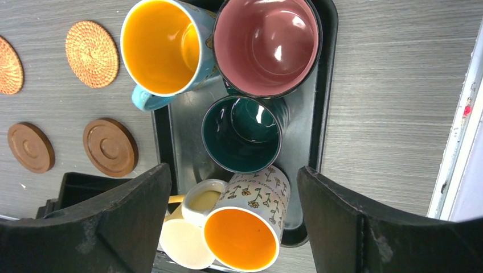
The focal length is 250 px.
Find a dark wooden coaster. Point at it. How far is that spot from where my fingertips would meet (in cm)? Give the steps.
Where the fingertips would meet: at (233, 169), depth ≈ 14.9 cm
Dark wooden coaster: at (31, 146), depth ≈ 49.5 cm
Ahead = object depth - fingertip depth = 49.5 - 14.9 = 34.6 cm
Right of the fingertips ≈ -41.9 cm
Down from the fingertips ≈ -0.4 cm
Straight-line distance = √(ahead² + right² + down²) = √(34.6² + (-41.9)² + (-0.4)²) = 54.3 cm
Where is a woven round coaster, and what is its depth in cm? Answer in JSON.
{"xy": [91, 50], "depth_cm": 37.4}
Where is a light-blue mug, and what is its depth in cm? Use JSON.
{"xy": [166, 30], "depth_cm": 27.0}
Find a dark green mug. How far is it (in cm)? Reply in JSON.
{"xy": [245, 121], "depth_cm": 33.8}
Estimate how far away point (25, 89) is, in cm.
45.2
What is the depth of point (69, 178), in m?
0.268
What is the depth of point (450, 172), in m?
0.334
